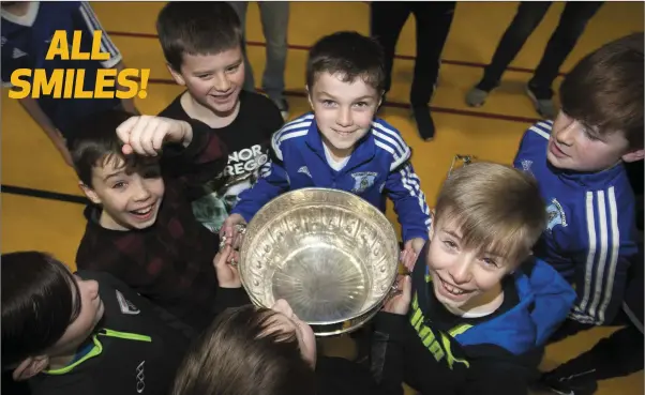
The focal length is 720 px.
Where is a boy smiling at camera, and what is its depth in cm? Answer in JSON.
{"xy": [344, 141], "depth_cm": 170.5}
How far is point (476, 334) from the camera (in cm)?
143.9
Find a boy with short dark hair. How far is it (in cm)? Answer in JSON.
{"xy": [591, 177], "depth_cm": 158.3}
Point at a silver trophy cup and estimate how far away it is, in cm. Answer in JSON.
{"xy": [320, 257], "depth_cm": 172.3}
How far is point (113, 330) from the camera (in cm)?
150.0
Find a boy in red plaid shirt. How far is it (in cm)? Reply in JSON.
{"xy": [149, 209], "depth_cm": 164.8}
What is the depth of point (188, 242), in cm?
176.9
